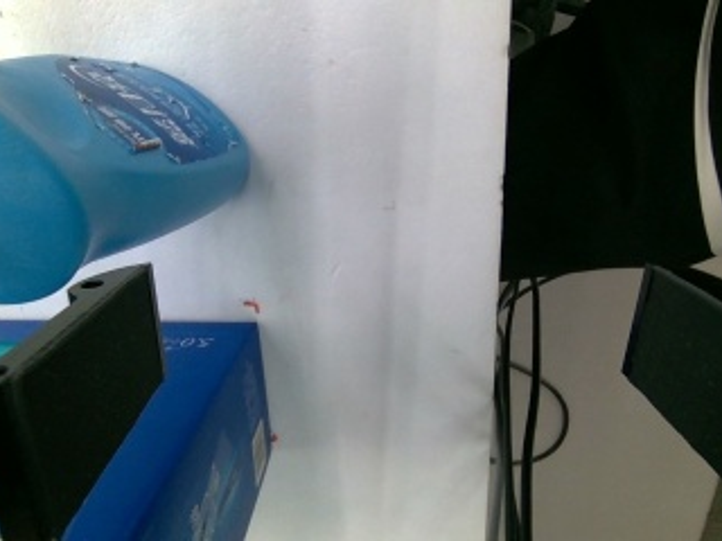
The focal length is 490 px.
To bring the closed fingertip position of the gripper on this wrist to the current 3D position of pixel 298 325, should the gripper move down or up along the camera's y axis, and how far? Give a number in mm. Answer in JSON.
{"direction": "down", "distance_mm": 26}

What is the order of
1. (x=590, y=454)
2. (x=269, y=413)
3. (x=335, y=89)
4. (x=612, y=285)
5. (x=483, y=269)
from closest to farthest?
(x=335, y=89), (x=483, y=269), (x=269, y=413), (x=612, y=285), (x=590, y=454)

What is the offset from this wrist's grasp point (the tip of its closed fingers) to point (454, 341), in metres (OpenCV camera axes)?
(0.049, 0.035, 0.183)

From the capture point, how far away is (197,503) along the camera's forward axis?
0.20 meters

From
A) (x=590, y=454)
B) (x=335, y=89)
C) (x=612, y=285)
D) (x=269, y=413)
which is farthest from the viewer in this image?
(x=590, y=454)

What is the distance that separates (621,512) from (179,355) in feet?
4.25

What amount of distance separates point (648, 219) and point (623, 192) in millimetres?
27

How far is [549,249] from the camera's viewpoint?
1.279 ft

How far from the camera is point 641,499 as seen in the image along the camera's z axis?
3.831 feet

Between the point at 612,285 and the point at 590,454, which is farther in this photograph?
the point at 590,454

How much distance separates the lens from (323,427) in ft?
1.05

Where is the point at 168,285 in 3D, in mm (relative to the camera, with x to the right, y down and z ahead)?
(-118, 9, 296)

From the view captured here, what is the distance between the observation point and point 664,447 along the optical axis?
111.3cm

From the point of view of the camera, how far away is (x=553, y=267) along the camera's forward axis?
403mm

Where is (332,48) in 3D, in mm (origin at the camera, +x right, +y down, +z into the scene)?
(-15, -114, 250)

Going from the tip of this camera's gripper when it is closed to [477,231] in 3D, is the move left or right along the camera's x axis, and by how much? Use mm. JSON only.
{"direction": "right", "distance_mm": 58}

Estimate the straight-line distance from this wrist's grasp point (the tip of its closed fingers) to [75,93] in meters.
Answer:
0.13

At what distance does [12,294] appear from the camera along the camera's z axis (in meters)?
0.12

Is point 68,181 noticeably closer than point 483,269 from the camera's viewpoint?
Yes

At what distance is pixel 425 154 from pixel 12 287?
0.658 ft

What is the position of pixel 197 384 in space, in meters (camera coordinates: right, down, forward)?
(-0.078, 0.054, 0.232)

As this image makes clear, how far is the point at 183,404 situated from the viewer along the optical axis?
216 mm

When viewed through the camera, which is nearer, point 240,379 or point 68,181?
point 68,181

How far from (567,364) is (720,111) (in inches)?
32.66

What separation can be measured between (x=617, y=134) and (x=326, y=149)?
21.4cm

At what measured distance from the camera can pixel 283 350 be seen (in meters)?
0.30

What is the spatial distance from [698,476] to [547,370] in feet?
1.52
